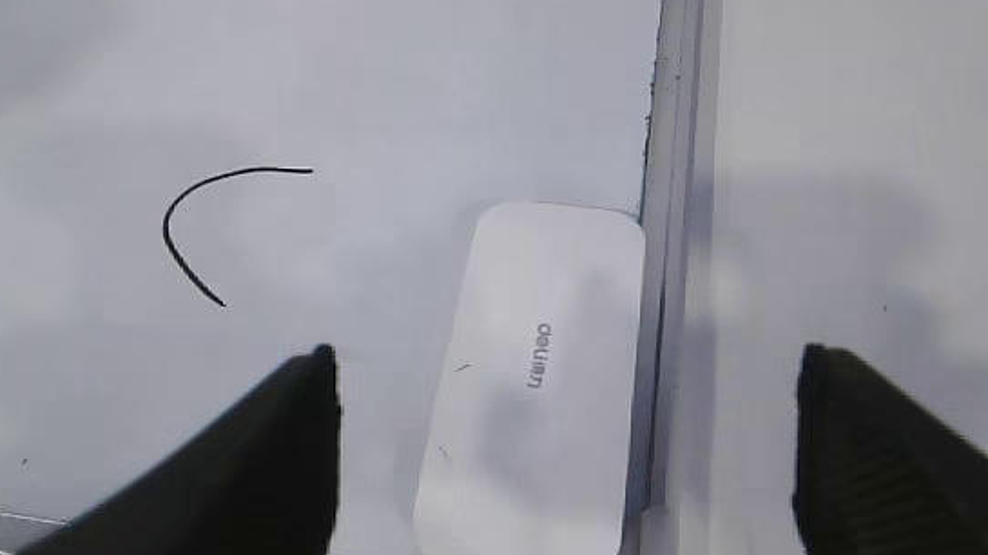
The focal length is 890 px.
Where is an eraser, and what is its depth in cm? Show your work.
Location: (533, 392)
Edges: (439, 383), (633, 404)
Apparent span = sqrt((633 - 439)**2 + (404 - 383)**2) = 195 px
True span ~ 6.1 cm
Depth = focal length * true span / apparent span = 890 * 6.1 / 195 = 27.8 cm
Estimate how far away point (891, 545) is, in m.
0.091
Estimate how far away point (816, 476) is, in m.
0.112
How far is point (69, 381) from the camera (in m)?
0.315
